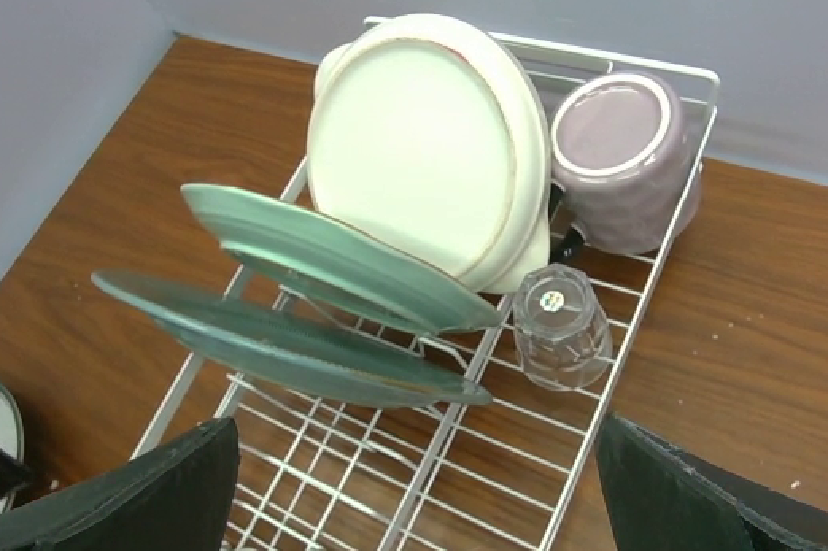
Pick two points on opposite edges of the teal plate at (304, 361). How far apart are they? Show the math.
Actual span ~ 16.4 cm
Edge pixels: (118, 299), (462, 403)
Span in the image = sqrt((462 - 118)**2 + (403 - 299)**2) = 359 px
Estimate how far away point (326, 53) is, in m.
0.632
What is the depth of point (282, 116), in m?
0.638
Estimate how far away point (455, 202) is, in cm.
39.3
